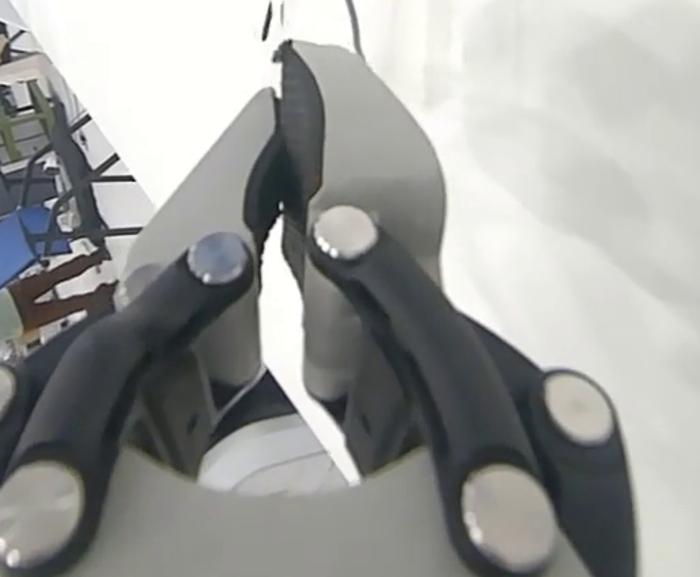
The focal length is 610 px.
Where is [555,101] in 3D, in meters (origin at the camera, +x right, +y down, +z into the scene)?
(0.042, -0.038, 0.119)

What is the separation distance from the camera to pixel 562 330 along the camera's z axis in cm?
14.9

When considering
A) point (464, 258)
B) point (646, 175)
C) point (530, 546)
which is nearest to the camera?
point (530, 546)

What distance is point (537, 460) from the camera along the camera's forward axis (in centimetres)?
7.6

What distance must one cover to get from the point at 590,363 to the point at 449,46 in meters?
0.08

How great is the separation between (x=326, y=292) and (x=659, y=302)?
0.226 ft

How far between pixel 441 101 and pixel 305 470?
1.749ft

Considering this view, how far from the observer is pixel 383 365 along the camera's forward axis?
8.9 cm

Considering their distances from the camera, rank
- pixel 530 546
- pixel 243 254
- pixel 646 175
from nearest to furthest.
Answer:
pixel 530 546 < pixel 243 254 < pixel 646 175

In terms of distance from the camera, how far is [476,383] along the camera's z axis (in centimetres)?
7.6

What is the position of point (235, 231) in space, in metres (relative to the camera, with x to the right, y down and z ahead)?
(-0.017, -0.009, 0.092)

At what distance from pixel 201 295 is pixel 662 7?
0.08 meters

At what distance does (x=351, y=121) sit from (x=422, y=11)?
5.6 cm

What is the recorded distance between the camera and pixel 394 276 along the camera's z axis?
8.5 cm

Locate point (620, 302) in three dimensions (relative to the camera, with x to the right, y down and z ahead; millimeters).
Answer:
(54, 1, 131)

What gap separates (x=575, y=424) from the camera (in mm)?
77

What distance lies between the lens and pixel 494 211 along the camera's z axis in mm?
149

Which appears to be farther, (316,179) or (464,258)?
(464,258)

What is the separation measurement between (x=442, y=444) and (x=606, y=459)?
1.8 centimetres

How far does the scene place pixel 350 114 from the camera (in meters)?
0.10

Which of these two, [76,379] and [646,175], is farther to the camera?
[646,175]

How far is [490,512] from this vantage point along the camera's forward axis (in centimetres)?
6.6
